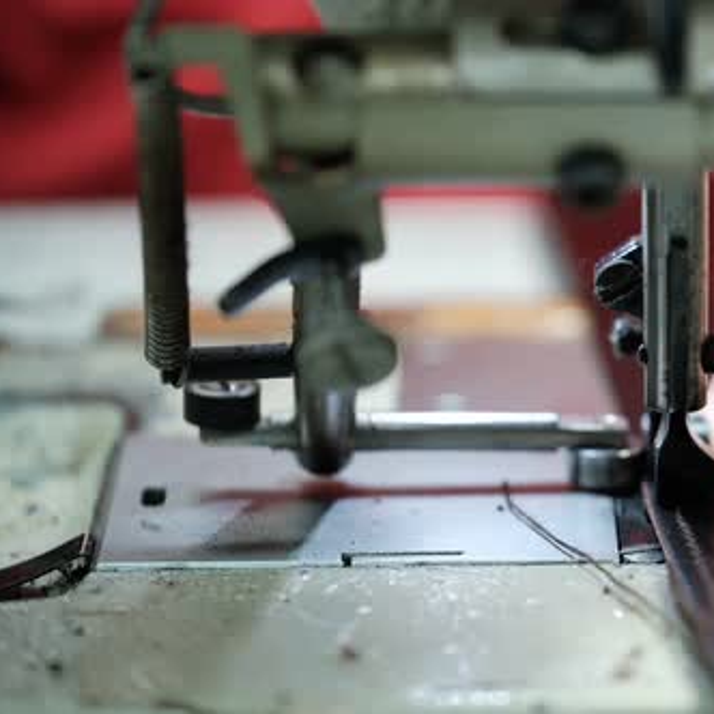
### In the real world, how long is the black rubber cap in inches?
0.5

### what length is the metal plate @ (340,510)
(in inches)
3.2

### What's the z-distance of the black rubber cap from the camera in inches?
14.9

